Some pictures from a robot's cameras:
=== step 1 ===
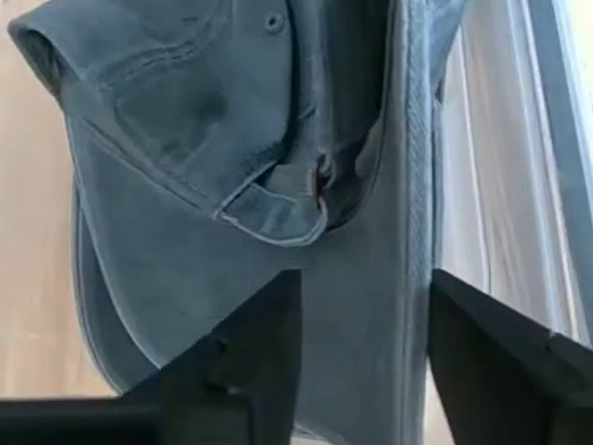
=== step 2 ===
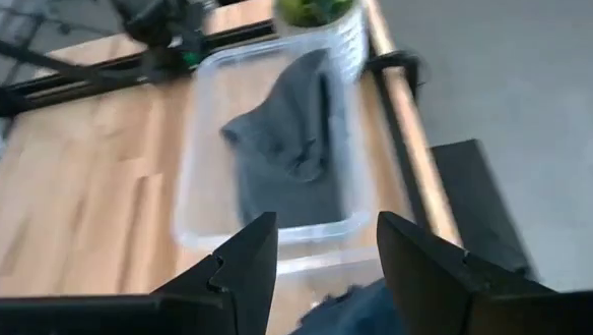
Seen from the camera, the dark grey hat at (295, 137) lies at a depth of 43.1 centimeters.
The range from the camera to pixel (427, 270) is 7.2 centimeters.
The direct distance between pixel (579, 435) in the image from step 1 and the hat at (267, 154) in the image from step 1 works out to 11.0 centimeters.
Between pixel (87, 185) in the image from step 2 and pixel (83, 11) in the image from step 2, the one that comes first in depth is pixel (87, 185) in the image from step 2.
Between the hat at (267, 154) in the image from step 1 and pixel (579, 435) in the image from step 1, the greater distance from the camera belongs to the hat at (267, 154) in the image from step 1.
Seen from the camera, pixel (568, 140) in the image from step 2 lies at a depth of 127.7 centimeters.
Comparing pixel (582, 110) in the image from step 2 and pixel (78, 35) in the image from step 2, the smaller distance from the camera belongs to pixel (582, 110) in the image from step 2.
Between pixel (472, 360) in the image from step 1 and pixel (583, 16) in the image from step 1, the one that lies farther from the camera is pixel (583, 16) in the image from step 1.
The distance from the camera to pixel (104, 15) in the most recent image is 262.6 centimeters.
